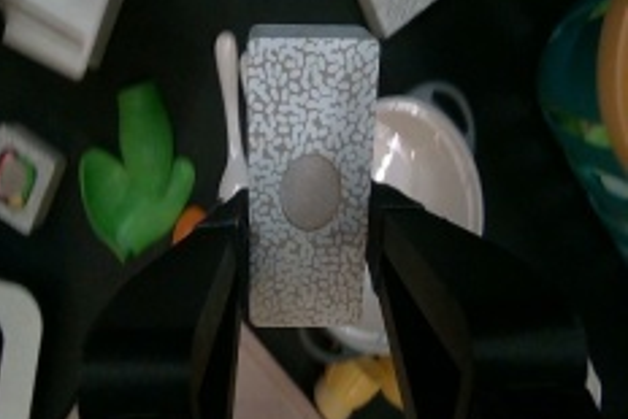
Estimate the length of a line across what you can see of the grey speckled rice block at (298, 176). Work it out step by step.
Physical size ≈ 3.4 cm
Edge pixels: (249, 175), (368, 179)
Apparent size = √((368 − 249)² + (179 − 175)²) = 119 px
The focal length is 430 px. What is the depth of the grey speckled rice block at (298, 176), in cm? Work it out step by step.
Distance from the camera = focal length × physical size ÷ apparent size = 430 × 3.4 ÷ 119 = 12.3 cm
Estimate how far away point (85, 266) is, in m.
0.294
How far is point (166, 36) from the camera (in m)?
0.285
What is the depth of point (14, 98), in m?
0.280
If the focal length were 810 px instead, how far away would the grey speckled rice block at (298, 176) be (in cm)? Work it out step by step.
Distance from the camera = focal length × physical size ÷ apparent size = 810 × 3.4 ÷ 119 = 23.1 cm
